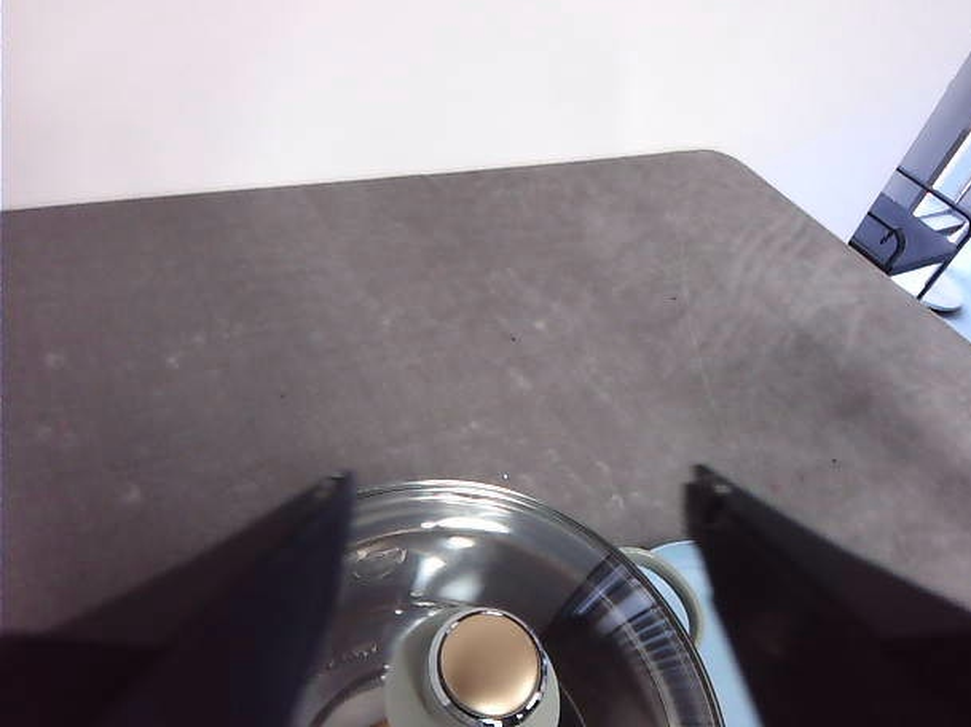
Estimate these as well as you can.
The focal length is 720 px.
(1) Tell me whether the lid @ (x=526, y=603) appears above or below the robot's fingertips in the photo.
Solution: In the photo, the lid @ (x=526, y=603) is below the robot's fingertips.
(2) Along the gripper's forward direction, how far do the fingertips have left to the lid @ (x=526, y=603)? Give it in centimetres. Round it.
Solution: I'd say 21cm.
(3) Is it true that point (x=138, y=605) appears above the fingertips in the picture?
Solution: No.
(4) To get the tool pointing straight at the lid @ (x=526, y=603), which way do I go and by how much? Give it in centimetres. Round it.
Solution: 0cm to the right and 21cm down, then it's aligned.
